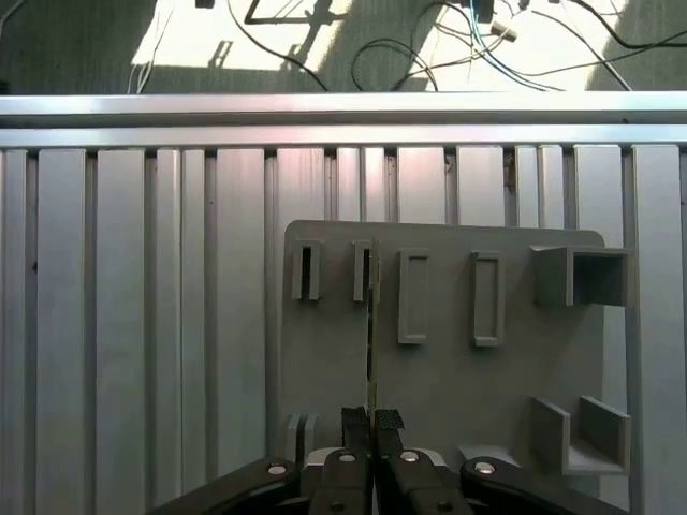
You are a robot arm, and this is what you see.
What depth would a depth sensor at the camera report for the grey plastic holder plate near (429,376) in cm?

27.0

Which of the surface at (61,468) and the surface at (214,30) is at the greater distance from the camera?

surface at (214,30)

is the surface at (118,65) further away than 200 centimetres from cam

no

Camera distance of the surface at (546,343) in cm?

27.1

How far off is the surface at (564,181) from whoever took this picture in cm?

28.4

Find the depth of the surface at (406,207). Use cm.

28.0

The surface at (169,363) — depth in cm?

27.7

